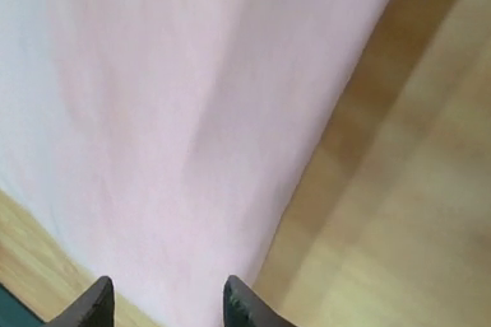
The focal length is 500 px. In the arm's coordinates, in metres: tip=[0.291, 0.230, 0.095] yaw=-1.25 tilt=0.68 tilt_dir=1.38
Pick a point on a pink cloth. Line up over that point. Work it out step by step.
Pink cloth: at (140, 74)
Where the gripper would land: (245, 220)
Offset right in the picture ≈ -0.048 m
Offset up in the picture ≈ 0.046 m
Picture right, in the arm's axes = (cos(yaw), sin(yaw)) = (cos(-1.25), sin(-1.25)) = (0.315, -0.949)
Picture up, in the arm's axes = (-sin(yaw), cos(yaw)) = (0.949, 0.315)
Move = offset right × picture right + offset up × picture up = -0.048 × (0.315, -0.949) + 0.046 × (0.949, 0.315) = (0.029, 0.060) m
Goal = tip + move = (0.291, 0.230) + (0.029, 0.060) = (0.320, 0.290) m
Length of the move = √(0.029² + 0.060²) = 0.067 m
Lined up before the move (within 0.02 m)? 0.067 ≥ 0.02, so no
